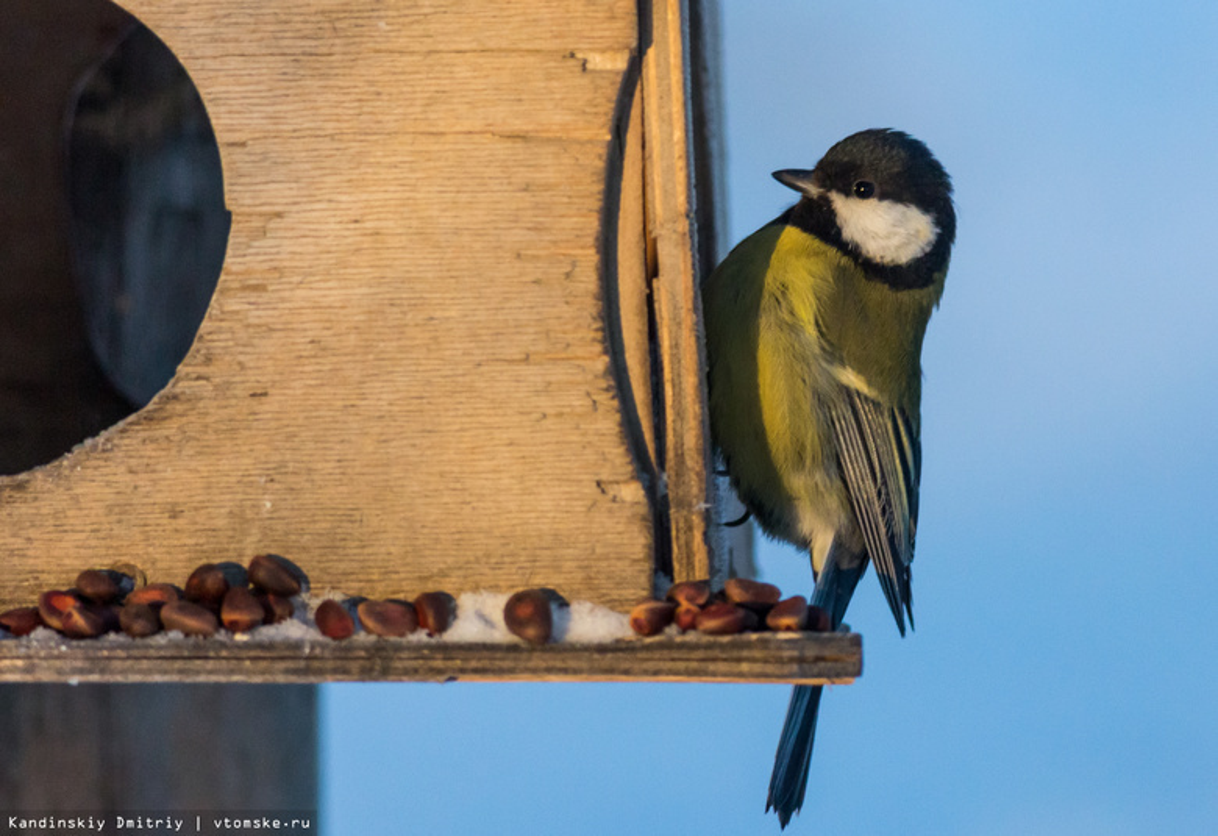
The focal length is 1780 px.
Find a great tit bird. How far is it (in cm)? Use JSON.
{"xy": [829, 378], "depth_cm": 34.2}
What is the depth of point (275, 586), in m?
0.284
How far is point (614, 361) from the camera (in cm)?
29.0
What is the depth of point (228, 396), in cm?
29.3
